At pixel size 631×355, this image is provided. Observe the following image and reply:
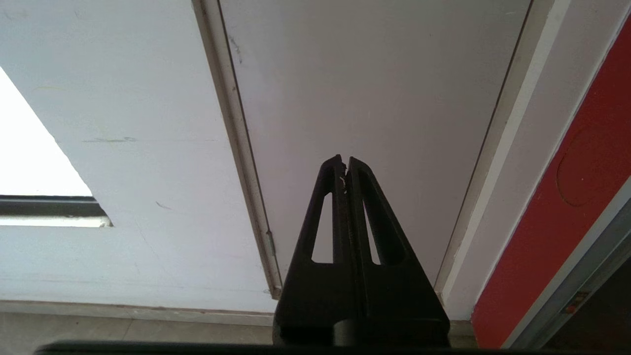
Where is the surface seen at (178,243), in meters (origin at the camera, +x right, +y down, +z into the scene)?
(-0.403, 0.184, 0.937)

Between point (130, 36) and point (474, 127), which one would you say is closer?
point (130, 36)

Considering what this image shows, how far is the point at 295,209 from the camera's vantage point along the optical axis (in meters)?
0.849

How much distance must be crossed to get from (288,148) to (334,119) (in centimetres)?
12.8

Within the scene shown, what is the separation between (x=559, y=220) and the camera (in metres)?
0.614

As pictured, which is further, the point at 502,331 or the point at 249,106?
the point at 502,331

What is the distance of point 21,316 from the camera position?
1.291 metres

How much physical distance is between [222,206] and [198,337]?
0.649m

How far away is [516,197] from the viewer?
71.5cm

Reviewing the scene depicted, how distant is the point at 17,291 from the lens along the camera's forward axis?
1221 mm

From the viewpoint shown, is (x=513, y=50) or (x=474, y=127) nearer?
(x=513, y=50)

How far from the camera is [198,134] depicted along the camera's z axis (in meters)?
0.682

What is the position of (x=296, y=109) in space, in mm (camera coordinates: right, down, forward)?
(-40, -146, 657)

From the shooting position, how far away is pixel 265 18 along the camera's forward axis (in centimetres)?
55.0

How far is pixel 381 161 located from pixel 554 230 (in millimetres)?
364

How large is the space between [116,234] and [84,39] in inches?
22.62

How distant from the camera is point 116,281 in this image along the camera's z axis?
3.634 ft

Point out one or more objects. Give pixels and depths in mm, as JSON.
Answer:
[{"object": "white panel", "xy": [369, 89], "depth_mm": 616}]
